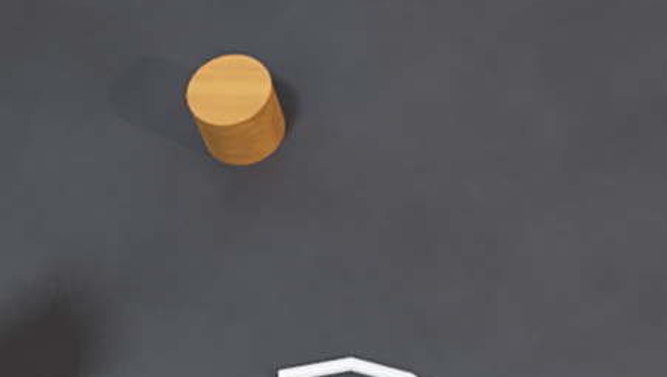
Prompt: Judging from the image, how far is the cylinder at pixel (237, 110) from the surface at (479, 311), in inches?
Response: 4.8

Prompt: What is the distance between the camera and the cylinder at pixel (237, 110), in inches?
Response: 20.6

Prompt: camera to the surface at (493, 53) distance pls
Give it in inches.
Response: 21.9

